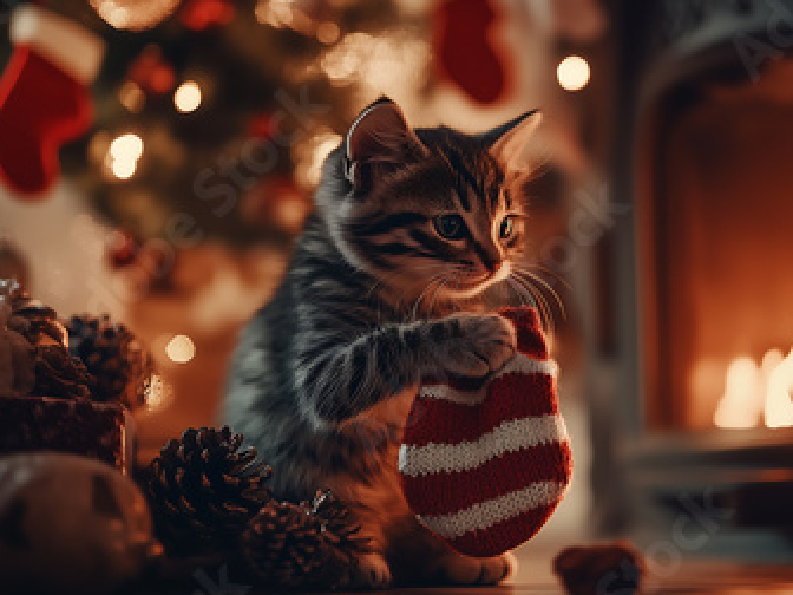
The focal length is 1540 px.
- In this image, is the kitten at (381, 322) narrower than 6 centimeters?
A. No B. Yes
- A
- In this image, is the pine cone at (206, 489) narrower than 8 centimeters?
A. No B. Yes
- B
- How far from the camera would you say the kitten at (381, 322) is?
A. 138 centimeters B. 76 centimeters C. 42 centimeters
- B
